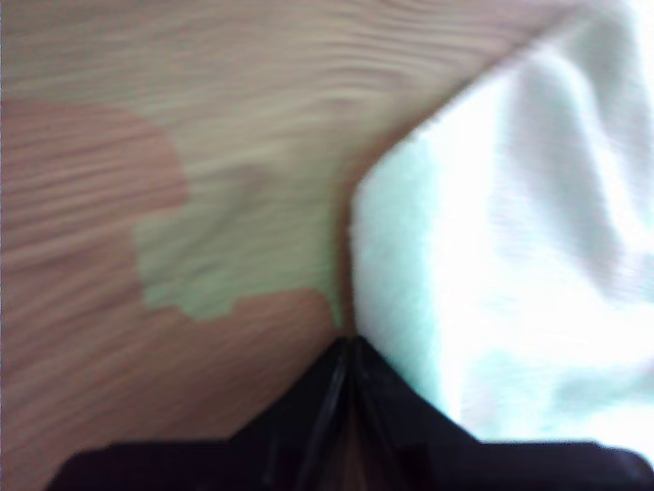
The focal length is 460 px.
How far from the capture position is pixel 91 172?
4.58 inches

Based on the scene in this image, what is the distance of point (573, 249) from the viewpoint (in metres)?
0.173

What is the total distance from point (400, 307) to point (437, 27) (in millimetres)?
107

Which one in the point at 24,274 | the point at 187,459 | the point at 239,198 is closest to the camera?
the point at 187,459

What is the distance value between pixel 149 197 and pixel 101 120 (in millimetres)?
23

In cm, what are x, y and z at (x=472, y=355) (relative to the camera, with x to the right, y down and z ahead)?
(4.4, 3.3, 14.8)

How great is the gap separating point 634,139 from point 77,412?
22.9 centimetres

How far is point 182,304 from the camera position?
120 mm

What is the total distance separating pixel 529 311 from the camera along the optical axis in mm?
160

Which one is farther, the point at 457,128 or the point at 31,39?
the point at 457,128

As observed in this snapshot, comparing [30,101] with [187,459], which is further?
[30,101]

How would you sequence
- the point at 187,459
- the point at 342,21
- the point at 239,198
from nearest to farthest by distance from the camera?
the point at 187,459, the point at 239,198, the point at 342,21

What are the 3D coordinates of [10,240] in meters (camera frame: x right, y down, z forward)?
(-0.075, -0.002, 0.107)

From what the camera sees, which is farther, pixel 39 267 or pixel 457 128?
pixel 457 128

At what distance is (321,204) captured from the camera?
14.0cm

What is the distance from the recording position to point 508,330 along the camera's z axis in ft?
0.511

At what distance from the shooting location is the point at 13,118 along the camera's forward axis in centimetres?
11.2

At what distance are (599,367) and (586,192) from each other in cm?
6.6

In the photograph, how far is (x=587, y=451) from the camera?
5.5 cm

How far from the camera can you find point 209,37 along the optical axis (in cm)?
13.5

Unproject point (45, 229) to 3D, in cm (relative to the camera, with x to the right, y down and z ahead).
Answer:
(-6.9, -0.5, 11.0)

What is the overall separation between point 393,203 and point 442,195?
20 millimetres
